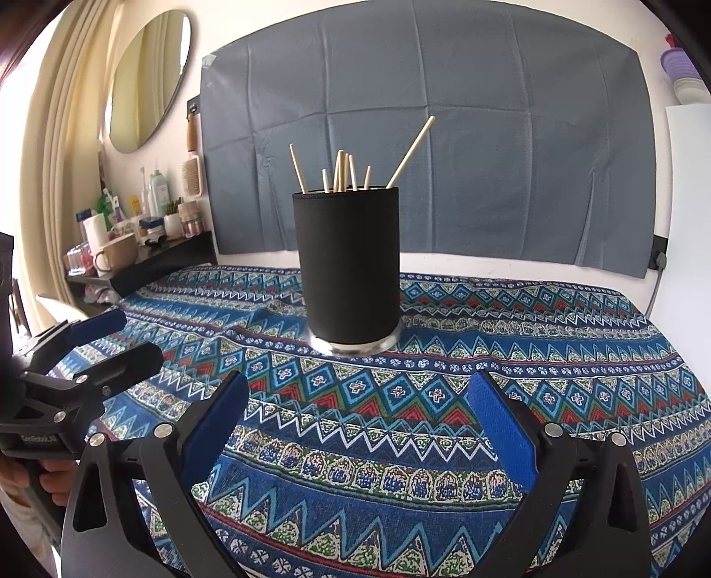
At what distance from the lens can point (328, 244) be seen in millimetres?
241

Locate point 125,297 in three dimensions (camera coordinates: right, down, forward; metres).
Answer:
(-0.506, 0.002, 0.446)

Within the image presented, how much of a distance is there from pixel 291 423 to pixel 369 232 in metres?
0.177

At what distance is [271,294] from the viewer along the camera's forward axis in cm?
43.4

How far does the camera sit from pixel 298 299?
408 mm

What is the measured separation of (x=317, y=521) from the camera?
0.408 feet

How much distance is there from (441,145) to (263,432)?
53.3cm

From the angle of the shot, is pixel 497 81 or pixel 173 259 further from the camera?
pixel 173 259

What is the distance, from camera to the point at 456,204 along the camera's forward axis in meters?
0.492

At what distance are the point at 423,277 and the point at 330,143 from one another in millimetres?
336

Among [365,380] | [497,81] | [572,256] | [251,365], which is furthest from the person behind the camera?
[572,256]

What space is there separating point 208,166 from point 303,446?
73.2 centimetres

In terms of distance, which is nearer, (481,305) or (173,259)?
(481,305)

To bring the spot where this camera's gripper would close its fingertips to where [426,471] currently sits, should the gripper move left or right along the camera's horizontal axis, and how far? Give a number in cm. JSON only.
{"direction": "right", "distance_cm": 4.8}

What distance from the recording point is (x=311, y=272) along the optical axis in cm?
26.5

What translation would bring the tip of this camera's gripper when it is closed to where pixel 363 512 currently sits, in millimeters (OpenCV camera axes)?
(4, 98, 1)

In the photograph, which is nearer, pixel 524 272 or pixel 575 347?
pixel 575 347

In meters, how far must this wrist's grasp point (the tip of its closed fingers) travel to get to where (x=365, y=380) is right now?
0.125

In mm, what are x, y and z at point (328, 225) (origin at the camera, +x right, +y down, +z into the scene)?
(-23, -62, 233)

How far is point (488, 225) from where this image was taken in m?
0.491

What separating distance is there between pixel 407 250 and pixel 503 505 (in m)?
0.504

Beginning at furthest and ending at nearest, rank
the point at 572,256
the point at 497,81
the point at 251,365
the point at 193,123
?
1. the point at 193,123
2. the point at 572,256
3. the point at 497,81
4. the point at 251,365

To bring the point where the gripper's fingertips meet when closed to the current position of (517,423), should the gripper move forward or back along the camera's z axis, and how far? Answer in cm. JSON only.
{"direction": "back", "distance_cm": 6.1}

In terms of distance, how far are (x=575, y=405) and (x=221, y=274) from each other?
0.614 metres

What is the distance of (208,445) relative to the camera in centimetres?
6.8

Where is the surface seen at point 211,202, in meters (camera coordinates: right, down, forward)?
(-0.400, -0.262, 0.654)

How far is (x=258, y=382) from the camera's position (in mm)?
247
